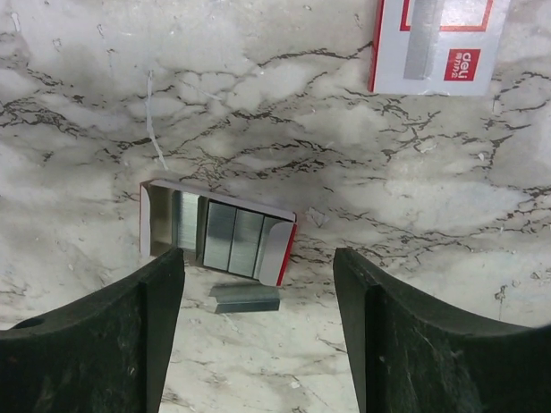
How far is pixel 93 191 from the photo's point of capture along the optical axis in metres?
0.17

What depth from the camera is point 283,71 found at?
0.446 ft

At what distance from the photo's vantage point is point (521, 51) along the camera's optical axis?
12.3cm

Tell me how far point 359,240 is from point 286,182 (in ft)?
0.15

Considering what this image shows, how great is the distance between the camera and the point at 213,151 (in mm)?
155

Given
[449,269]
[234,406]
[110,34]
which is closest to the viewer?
[110,34]

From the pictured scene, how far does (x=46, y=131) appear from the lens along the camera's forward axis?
0.16 m

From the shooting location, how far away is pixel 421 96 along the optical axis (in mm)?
134

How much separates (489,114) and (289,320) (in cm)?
13.8

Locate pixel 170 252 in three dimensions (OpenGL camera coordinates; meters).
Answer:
(-0.040, -0.018, -0.135)

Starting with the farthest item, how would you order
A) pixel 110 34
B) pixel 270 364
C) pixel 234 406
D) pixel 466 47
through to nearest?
pixel 234 406 > pixel 270 364 > pixel 110 34 > pixel 466 47

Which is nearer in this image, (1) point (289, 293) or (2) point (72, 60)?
(2) point (72, 60)

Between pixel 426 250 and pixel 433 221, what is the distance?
0.052 feet

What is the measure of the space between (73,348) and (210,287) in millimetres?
129

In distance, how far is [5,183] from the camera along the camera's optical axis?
0.18 metres

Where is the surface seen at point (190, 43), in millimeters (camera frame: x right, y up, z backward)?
(-33, 63, -135)

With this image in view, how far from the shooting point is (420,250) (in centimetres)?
16.5

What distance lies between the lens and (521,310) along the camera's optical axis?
0.17 m

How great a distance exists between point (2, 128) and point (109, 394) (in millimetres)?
146

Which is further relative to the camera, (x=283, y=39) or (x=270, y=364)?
(x=270, y=364)

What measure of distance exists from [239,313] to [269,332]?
22 millimetres

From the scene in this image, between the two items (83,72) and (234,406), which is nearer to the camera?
(83,72)

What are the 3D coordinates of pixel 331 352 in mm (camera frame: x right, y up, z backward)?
(33, -85, -204)
